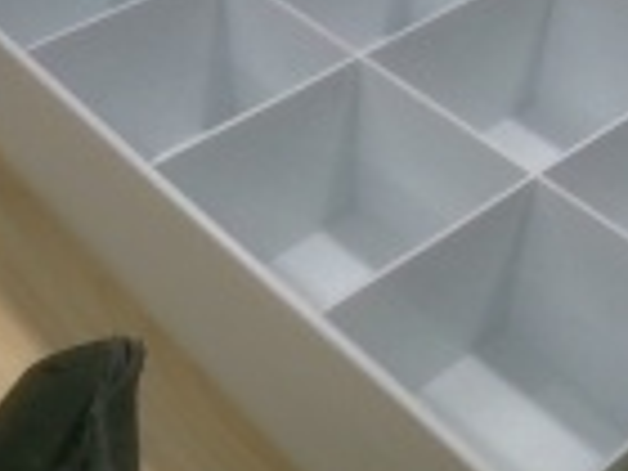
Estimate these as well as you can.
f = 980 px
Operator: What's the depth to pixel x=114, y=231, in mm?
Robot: roughly 243 mm
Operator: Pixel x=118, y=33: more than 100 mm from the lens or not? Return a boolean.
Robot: true
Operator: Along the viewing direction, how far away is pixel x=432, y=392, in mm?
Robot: roughly 249 mm
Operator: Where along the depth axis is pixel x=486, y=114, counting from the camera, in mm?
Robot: roughly 314 mm
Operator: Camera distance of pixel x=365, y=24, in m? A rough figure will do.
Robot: roughly 0.34 m
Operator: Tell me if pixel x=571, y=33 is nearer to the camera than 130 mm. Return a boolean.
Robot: false
